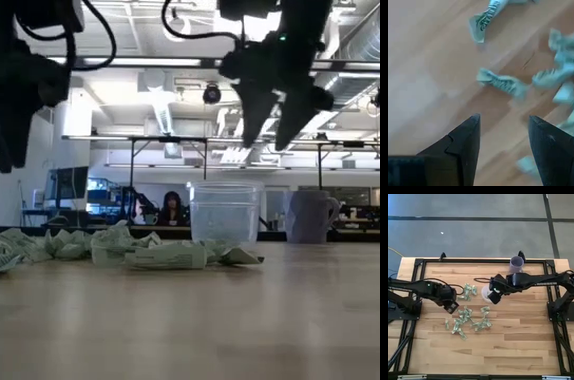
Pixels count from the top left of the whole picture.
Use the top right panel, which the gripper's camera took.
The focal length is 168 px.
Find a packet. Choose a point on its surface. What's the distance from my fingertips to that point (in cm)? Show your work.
Where the fingertips would meet: at (507, 124), depth ≈ 11.0 cm
Packet: at (502, 84), depth ≈ 18.9 cm
Forward = object depth - fingertip depth = 18.9 - 11.0 = 7.9 cm
Right of the fingertips ≈ 0.3 cm
Down from the fingertips ≈ -3.1 cm
Distance = sqrt(forward^2 + right^2 + down^2) = sqrt(7.9^2 + 0.3^2 + (-3.1)^2) = 8.5 cm
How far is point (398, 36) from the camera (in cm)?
17.8
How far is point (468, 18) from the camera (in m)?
0.18
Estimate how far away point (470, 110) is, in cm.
19.8
